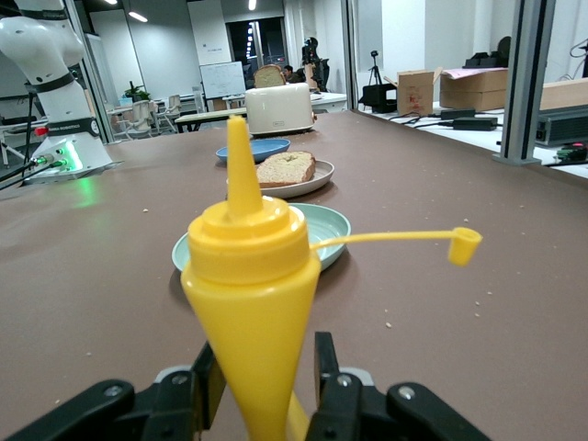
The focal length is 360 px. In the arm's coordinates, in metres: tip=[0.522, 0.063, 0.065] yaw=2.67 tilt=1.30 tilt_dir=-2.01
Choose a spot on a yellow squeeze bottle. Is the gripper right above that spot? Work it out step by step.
Yellow squeeze bottle: pixel (252, 277)
Where the gripper would land: below the image
Gap right in the image ~ 0.006 m
Gap up in the image ~ -0.045 m (measured parallel to the ground, though from here the point appears above the landing spot)
Image right, in the arm's axes = (cos(yaw), sin(yaw)) = (cos(2.67), sin(2.67)) = (-0.891, 0.454)
Image up, in the arm's axes = (-sin(yaw), cos(yaw)) = (-0.454, -0.891)
Move = gap right * image right + gap up * image up = 0.006 * (-0.891, 0.454) + (-0.045) * (-0.454, -0.891) = (0.015, 0.043) m
New position = tip + move = (0.522, 0.063) + (0.015, 0.043) = (0.537, 0.106) m
Length of the move = sqrt(0.015**2 + 0.043**2) = 0.046 m
Lined up (within 0.02 m)? 0.046 >= 0.02, so no
